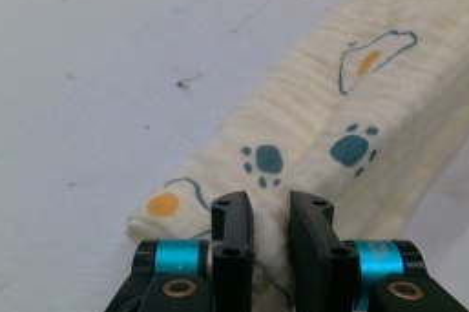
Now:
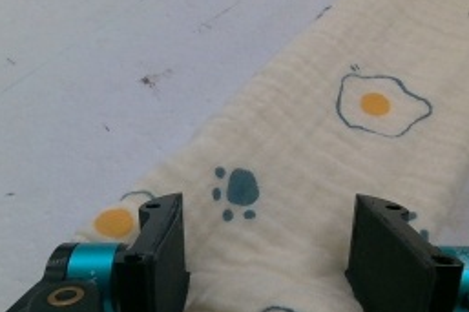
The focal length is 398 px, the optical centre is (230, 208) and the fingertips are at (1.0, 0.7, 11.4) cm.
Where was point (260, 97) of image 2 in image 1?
[271, 89]
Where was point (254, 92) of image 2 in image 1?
[266, 85]
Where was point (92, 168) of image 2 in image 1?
[136, 161]
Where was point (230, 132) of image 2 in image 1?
[250, 120]
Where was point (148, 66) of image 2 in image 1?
[182, 72]
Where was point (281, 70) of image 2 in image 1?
[288, 63]
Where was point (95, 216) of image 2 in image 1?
[146, 201]
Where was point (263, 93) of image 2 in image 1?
[274, 85]
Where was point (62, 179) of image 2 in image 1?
[113, 171]
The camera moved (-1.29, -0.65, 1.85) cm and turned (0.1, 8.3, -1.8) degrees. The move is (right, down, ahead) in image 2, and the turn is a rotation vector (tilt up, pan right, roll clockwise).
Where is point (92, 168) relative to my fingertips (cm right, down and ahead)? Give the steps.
Same point in image 1: (136, 161)
Lens distortion: small
Without the rotation = (136, 161) rotated by (-0.1, -8.3, 1.8) degrees = (74, 156)
Shift in x = 74 - 92 = -18 px
Pixels from centre = 74 - 230 = -156 px
Depth = (focal length * move right - pixels from centre * move ahead) / shift = (398 * (-1.29) - (-156) * 1.85) / (-18) = (-513.42 - (-288.6)) / (-18) = -224.82 / (-18) = 12.5 cm
Right of the camera = (x - centre x) * depth / focal length = (92 - 230) * 12.5 / 398 = -4.3 cm
Down from the camera = (y - centre y) * depth / focal length = (168 - 208) * 12.5 / 398 = -1.3 cm
Offset = (right, down, depth) - fingertips = (-4.3, -1.3, 12.5) - (1.0, 0.7, 11.4) = (-5.3, -2.0, 1.1) cm
Between the fingers? no
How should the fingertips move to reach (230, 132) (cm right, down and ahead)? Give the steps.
Same point in image 1: (250, 120)
Lens distortion: small
Without the rotation = (250, 120) rotated by (-0.1, -8.3, 1.8) degrees = (195, 120)
Shift in x = 195 - 230 = -35 px
Pixels from centre = 195 - 230 = -35 px
Depth = (focal length * move right - pixels from centre * move ahead) / shift = (398 * (-1.29) - (-35) * 1.85) / (-35) = (-513.42 - (-64.75)) / (-35) = -448.67 / (-35) = 12.8 cm
Right of the camera = (x - centre x) * depth / focal length = (230 - 230) * 12.8 / 398 = 0.0 cm
Down from the camera = (y - centre y) * depth / focal length = (132 - 208) * 12.8 / 398 = -2.4 cm
Offset = (right, down, depth) - fingertips = (0.0, -2.4, 12.8) - (1.0, 0.7, 11.4) = (-1.0, -3.1, 1.4) cm
Between the fingers? no
